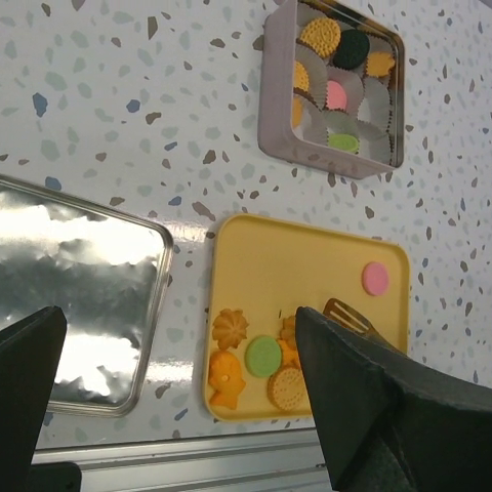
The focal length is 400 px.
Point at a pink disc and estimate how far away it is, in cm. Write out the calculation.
Location: (375, 276)
Edge pixels: (375, 261), (375, 295)
Apparent size = 295 - 261 = 34 px
Actual size ≈ 4.5 cm
Depth = focal length × actual size / apparent size = 400 × 4.5 / 34 = 52.9 cm
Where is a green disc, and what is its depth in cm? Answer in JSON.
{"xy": [263, 355], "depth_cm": 43.7}
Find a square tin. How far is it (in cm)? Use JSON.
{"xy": [273, 92], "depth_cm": 44.5}
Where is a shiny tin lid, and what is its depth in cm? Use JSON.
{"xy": [51, 276], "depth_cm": 35.4}
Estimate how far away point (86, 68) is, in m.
0.38
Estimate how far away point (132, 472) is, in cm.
37.4
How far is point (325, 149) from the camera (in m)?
0.43
